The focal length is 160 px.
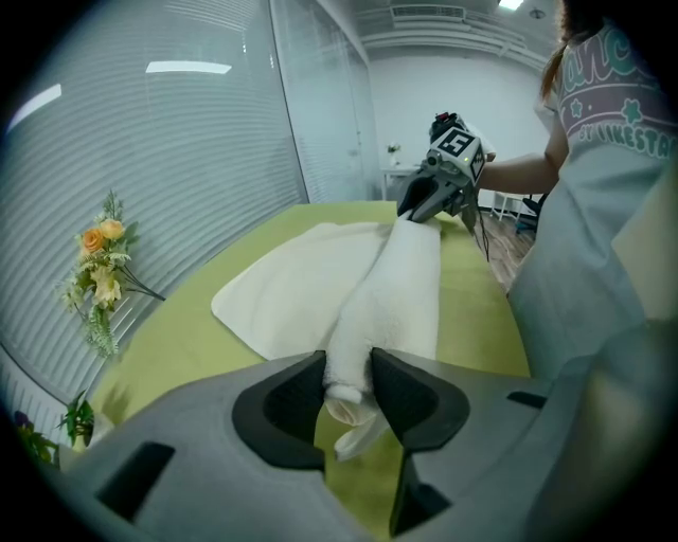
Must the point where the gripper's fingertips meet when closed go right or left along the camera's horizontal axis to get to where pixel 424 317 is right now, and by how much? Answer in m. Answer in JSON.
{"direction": "right", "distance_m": 0.066}

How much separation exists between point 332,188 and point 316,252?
0.856 m

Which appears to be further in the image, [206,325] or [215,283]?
[215,283]

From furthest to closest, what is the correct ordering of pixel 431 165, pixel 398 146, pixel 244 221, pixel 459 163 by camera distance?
1. pixel 398 146
2. pixel 244 221
3. pixel 431 165
4. pixel 459 163

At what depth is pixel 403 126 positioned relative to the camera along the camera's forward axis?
1.769m

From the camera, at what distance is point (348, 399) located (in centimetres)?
9.6

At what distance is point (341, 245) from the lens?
0.295m

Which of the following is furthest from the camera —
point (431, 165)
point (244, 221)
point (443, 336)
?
point (244, 221)

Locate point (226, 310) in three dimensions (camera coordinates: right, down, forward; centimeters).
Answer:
(-17.5, 6.0, 20.3)

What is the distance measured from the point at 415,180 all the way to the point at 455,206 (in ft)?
0.306

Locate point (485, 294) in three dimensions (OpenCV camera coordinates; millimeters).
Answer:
(182, 31, 165)

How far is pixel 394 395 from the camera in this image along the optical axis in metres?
0.081

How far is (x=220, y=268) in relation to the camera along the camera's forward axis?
305mm

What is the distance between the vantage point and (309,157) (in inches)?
27.69

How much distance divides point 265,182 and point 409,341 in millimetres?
644

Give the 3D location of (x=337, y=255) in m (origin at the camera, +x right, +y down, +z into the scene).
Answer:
(-0.011, -0.026, 0.271)

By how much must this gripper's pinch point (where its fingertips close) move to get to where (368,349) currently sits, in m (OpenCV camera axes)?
(0.010, 0.007, 0.003)

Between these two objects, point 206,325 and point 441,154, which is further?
point 441,154

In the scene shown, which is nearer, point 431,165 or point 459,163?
point 459,163

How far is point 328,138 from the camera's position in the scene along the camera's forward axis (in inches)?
32.94

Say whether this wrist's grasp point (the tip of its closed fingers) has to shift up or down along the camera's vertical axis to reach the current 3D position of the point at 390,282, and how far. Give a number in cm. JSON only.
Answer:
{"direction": "up", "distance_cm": 4.2}

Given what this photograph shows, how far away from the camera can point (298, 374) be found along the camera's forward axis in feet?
0.250

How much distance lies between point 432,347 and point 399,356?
51 mm

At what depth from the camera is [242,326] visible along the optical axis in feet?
0.589

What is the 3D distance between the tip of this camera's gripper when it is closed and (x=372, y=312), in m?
0.033

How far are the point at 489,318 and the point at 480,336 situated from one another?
31mm

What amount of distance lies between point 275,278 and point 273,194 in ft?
1.547
